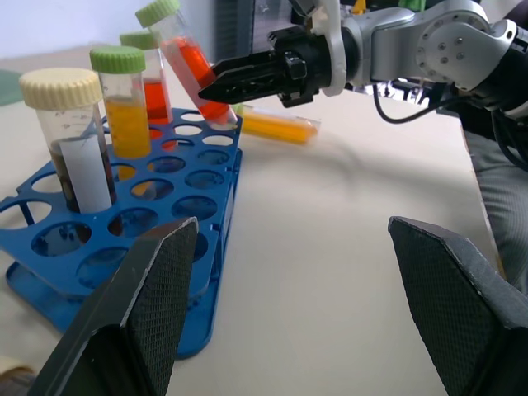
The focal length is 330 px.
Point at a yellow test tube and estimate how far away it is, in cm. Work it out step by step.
Location: (270, 124)
Endpoints: (272, 138), (277, 111)
Size in pixels = √((277 - 272)² + (138 - 111)²) = 27 px
Real size ≈ 3.5 cm
Distance from the camera = focal length × real size / size in pixels = 330 × 3.5 / 27 = 42.8 cm
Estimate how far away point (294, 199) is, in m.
0.306
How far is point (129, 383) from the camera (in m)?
0.062
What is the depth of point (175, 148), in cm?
28.1
